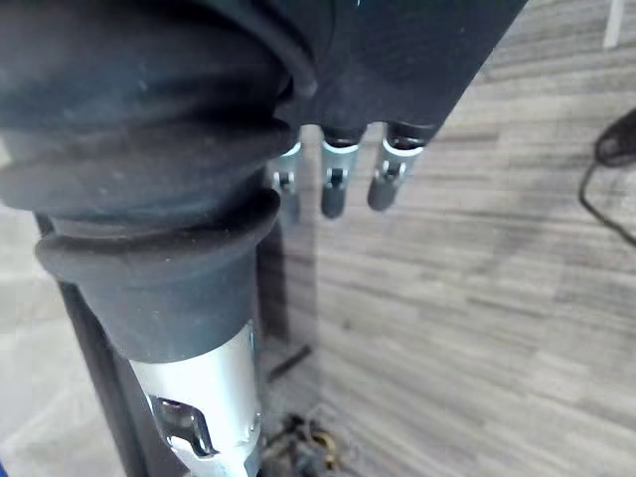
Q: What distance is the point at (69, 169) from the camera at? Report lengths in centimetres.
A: 4.2 centimetres
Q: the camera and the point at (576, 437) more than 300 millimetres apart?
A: Yep
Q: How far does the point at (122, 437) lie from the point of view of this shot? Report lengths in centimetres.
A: 59.3 centimetres
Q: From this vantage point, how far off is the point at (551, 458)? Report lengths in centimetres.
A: 65.9 centimetres
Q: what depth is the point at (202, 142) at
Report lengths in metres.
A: 0.045 metres
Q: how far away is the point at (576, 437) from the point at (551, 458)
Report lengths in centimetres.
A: 9.4 centimetres
